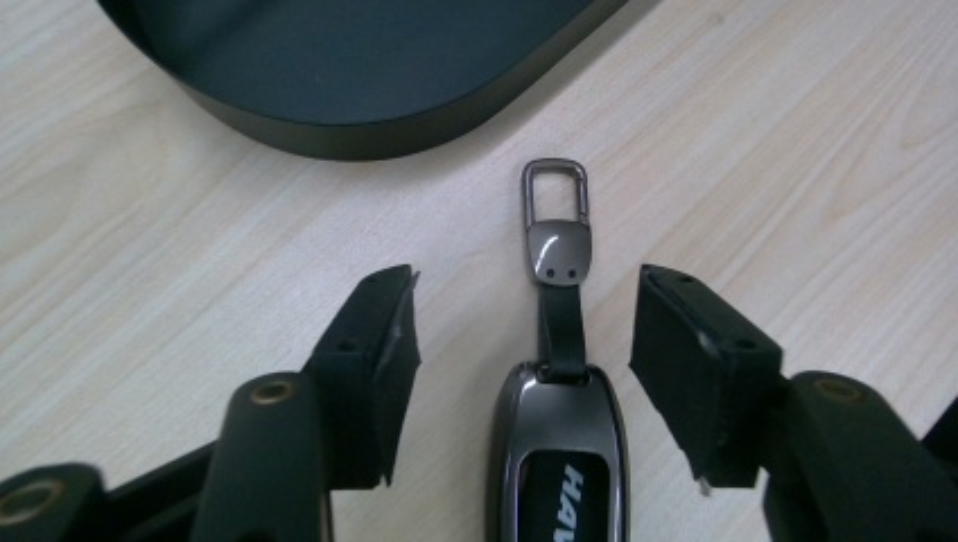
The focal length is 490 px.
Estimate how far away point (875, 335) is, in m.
0.17
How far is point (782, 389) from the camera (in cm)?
7.1
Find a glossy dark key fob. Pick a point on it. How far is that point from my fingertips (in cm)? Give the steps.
Where the fingertips would meet: at (521, 303), depth: about 11.4 cm
Glossy dark key fob: at (561, 461), depth: about 13.5 cm
Forward = object depth - fingertip depth = 13.5 - 11.4 = 2.1 cm
Right of the fingertips: about 1.3 cm
Down from the fingertips: about 4.5 cm
Straight-line distance = sqrt(forward^2 + right^2 + down^2) = sqrt(2.1^2 + 1.3^2 + 4.5^2) = 5.1 cm
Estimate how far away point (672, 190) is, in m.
0.17
